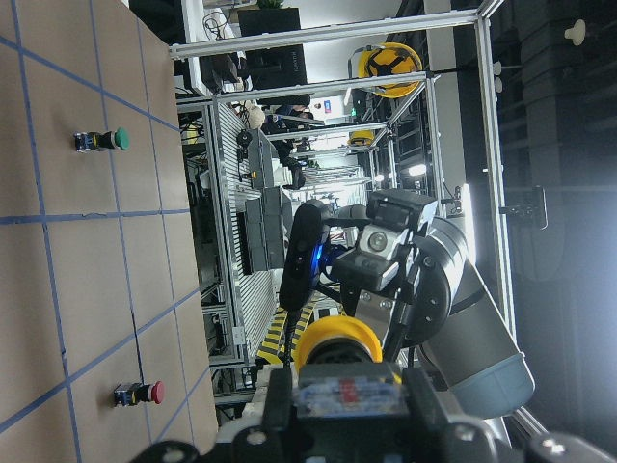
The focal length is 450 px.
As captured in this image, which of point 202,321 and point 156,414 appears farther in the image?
point 202,321

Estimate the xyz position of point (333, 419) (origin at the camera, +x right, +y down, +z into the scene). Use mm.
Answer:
(6, 54, 130)

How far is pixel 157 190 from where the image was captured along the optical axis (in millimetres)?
1107

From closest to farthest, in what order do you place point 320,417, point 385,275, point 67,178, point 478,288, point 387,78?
1. point 320,417
2. point 385,275
3. point 478,288
4. point 67,178
5. point 387,78

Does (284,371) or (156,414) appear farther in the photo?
(156,414)

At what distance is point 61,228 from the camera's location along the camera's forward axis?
682 millimetres

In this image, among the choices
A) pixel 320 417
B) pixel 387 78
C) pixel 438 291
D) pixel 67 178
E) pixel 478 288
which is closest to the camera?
pixel 320 417

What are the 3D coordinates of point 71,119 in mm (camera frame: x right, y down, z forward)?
(-398, -190, 743)

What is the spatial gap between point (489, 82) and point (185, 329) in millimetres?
1133

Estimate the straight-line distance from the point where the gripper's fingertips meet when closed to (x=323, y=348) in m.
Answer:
0.028

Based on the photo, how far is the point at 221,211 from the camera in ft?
6.278

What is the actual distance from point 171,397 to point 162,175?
0.549 metres

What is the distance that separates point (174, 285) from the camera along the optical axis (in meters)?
1.148

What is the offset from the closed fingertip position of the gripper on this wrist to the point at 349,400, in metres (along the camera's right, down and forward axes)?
(-0.001, -0.006, -0.023)

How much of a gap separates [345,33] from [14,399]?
47.01 inches

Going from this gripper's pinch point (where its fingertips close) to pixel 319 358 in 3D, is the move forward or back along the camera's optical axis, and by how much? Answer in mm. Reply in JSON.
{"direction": "forward", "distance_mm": 19}

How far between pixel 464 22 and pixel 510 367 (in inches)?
47.97

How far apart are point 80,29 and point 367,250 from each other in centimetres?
82.3

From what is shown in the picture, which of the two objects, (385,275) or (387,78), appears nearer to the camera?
(385,275)

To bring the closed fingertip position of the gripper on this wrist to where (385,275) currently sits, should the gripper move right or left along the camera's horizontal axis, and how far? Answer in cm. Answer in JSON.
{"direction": "right", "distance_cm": 2.4}

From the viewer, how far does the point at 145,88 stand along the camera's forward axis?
42.99 inches

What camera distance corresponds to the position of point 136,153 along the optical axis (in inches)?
39.44

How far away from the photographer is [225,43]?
4.242ft

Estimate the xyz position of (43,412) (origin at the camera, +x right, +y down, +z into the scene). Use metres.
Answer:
(-0.357, 0.239, 0.594)

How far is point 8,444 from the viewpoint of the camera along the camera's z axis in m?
0.524

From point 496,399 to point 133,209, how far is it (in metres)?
0.800

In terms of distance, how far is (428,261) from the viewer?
0.284m
